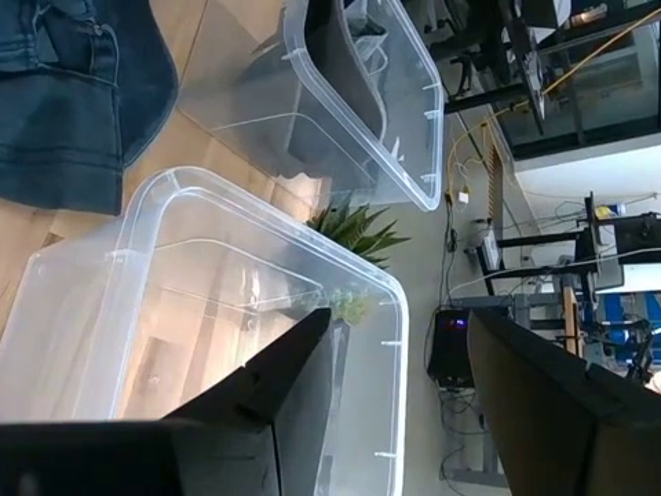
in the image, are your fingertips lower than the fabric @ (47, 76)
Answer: yes
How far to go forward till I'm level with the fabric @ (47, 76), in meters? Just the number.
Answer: 0.203
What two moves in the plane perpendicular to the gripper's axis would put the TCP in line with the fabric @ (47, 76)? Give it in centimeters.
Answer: left: 21.3, then up: 6.0
